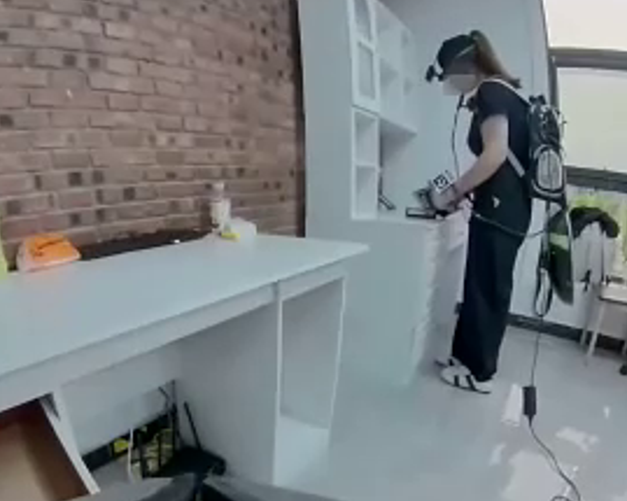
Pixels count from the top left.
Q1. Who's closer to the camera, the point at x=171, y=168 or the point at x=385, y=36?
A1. point at x=171, y=168

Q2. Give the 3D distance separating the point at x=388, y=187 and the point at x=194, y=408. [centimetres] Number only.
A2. 206.2

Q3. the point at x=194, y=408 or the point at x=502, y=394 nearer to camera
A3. point at x=194, y=408

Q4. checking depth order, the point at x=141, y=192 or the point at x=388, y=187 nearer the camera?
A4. point at x=141, y=192

